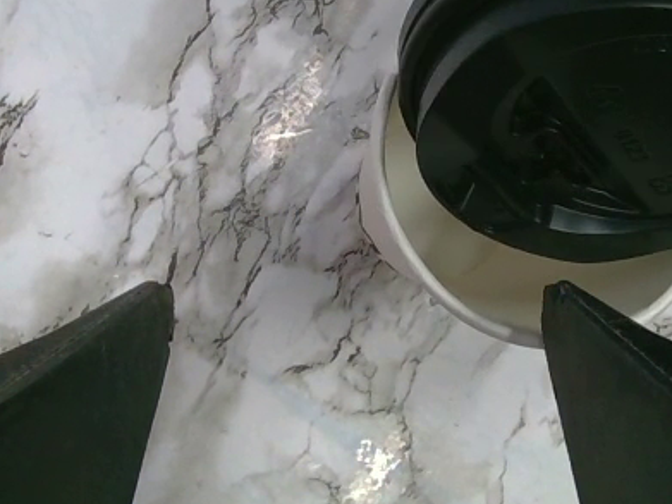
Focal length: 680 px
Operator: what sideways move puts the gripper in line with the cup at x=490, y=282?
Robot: 3.5 cm to the right.
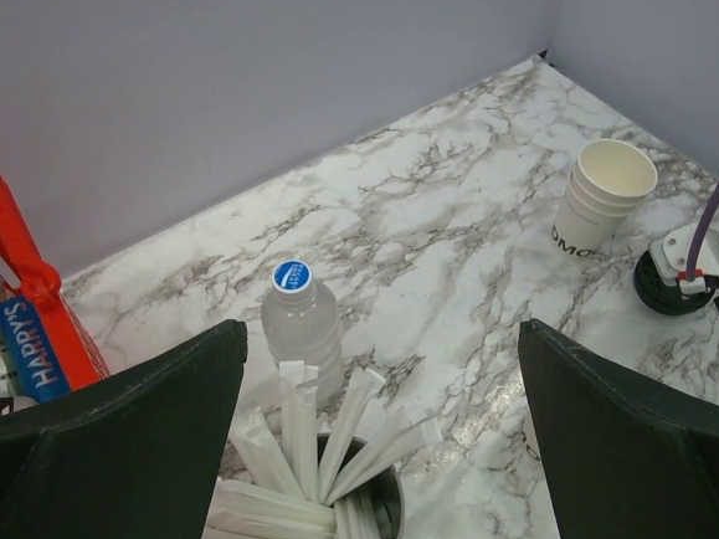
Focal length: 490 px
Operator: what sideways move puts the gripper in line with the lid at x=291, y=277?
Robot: 7.2 cm to the left.
